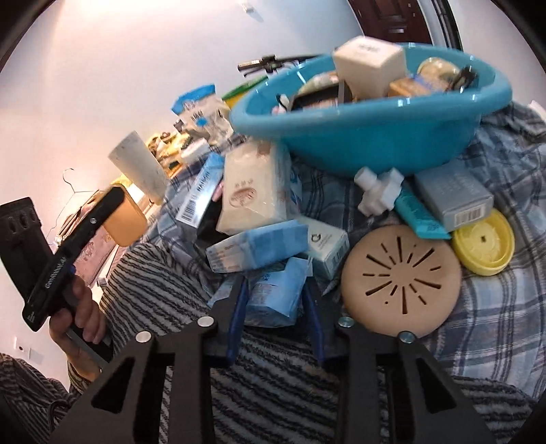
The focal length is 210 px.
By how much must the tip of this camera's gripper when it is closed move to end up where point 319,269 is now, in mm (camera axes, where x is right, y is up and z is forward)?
(30, 10, 5)

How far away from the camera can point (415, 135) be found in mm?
104

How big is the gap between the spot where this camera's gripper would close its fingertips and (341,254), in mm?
50

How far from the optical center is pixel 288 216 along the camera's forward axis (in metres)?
0.145

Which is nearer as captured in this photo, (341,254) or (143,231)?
(341,254)

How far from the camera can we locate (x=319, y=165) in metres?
0.184

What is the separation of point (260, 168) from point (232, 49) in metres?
1.135

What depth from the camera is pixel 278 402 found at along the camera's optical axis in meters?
0.080

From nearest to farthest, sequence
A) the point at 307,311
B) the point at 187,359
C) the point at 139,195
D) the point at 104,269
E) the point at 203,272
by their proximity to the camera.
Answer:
the point at 187,359, the point at 307,311, the point at 203,272, the point at 104,269, the point at 139,195

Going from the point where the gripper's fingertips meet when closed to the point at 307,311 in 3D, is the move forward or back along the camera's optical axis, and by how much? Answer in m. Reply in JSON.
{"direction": "back", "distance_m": 0.031}

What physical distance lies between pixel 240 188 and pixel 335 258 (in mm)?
85

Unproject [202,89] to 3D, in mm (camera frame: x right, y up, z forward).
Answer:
(-160, 319, 391)

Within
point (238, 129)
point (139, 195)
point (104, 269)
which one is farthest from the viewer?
point (139, 195)

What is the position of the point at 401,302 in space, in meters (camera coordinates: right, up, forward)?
(0.074, -0.042, 0.097)

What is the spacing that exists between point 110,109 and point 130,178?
1.524 feet

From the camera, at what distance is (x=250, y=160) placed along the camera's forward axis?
16.0cm

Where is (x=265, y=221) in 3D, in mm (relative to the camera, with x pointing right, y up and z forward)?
(-4, 4, 137)

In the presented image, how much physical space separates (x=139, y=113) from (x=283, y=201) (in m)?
0.817

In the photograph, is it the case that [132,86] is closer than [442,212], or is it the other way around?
[442,212]

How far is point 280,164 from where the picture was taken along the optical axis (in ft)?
0.514

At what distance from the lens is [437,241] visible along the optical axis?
105 mm

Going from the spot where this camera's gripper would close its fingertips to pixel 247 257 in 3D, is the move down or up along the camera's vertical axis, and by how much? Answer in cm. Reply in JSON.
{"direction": "up", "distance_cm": 2.1}

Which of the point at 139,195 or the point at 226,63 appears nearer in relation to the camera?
the point at 139,195

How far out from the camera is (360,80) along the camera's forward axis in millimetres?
157

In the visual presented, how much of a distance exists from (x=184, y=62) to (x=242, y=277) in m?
1.017

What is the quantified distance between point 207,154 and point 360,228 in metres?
0.365

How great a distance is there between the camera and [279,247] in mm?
118
